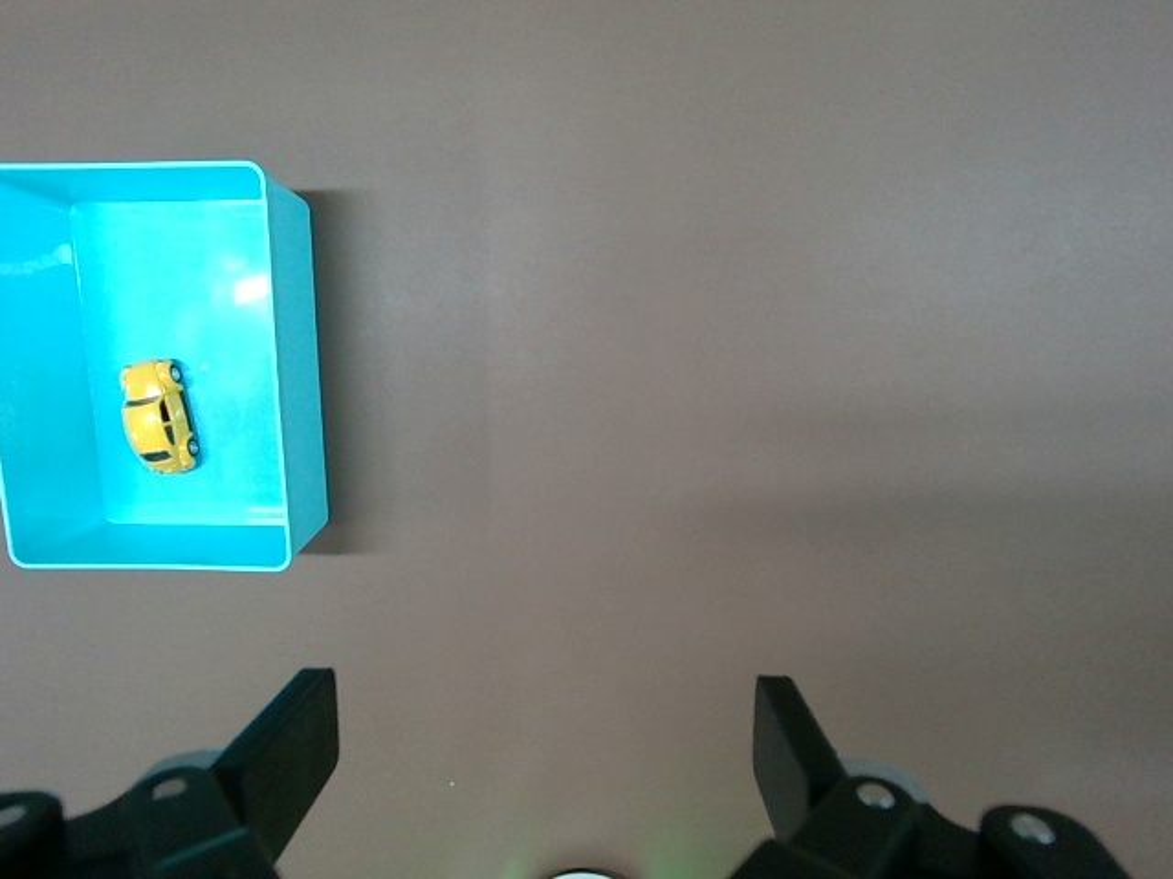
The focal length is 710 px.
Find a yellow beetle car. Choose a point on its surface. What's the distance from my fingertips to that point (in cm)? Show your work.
Where the fingertips would meet: at (547, 715), depth ~ 16.4 cm
Yellow beetle car: at (156, 416), depth ~ 62.9 cm
Forward = object depth - fingertip depth = 62.9 - 16.4 = 46.5 cm
Right of the fingertips ~ -37.8 cm
Down from the fingertips ~ -9.0 cm
Distance = sqrt(forward**2 + right**2 + down**2) = sqrt(46.5**2 + (-37.8)**2 + (-9.0)**2) = 60.6 cm
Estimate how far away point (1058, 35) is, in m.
0.58
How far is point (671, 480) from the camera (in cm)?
65.8
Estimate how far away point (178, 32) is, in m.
0.61
